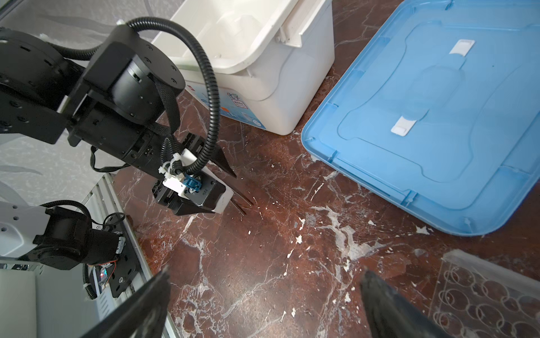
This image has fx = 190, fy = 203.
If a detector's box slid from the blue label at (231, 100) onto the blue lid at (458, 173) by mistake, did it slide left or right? right
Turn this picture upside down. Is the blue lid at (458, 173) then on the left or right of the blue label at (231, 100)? left
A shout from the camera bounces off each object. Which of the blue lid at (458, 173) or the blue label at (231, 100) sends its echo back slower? the blue label
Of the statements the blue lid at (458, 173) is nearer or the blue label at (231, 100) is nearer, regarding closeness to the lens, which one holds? the blue lid is nearer
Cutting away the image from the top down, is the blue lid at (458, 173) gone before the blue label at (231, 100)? no
